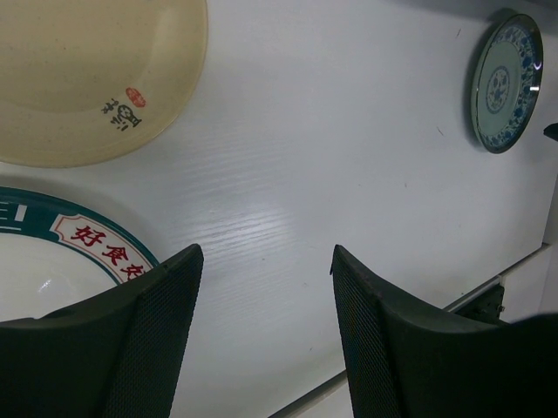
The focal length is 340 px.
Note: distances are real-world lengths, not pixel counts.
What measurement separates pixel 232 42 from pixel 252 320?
20.7cm

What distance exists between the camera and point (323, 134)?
0.898 feet

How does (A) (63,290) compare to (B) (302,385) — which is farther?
(B) (302,385)

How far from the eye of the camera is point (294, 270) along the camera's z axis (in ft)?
0.962

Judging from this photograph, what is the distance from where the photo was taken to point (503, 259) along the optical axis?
545 millimetres

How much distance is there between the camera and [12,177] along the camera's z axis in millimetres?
169

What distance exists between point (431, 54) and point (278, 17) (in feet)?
0.575

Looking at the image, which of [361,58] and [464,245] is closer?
[361,58]

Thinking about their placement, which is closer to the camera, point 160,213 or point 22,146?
point 22,146

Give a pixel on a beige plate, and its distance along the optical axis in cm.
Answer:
[87, 70], 17.3 cm

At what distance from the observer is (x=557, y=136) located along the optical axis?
0.408m

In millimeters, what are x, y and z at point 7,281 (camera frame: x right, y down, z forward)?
(-141, 36, 176)

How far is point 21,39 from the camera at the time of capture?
0.513 feet

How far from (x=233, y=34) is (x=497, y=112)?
1.171 feet

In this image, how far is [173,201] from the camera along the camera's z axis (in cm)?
21.9

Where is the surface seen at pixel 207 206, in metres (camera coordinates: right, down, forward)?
(-0.048, -0.004, 0.233)

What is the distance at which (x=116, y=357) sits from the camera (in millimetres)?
70

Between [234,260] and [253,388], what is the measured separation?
0.129 metres
